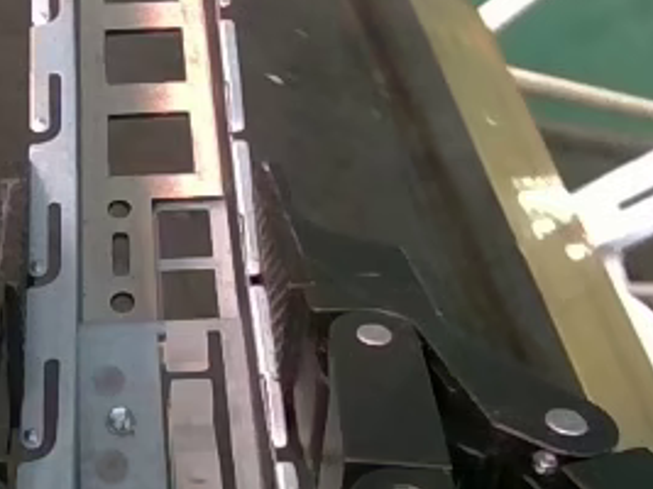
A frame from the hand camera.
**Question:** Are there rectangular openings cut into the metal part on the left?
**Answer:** Yes, the metal part has several rectangular openings.

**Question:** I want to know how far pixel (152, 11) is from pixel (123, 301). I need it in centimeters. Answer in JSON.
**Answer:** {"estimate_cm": 5.3}

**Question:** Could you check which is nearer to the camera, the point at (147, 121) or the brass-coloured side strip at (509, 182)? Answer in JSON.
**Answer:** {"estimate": "point at (147, 121)"}

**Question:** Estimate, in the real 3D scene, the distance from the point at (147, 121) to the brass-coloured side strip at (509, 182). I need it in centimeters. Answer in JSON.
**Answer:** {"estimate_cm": 19.8}

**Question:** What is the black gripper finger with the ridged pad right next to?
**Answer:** It is next to the edge of a long metal part with slots and rectangular cutouts.

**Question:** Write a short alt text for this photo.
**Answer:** Black gripper beside a slotted metal part

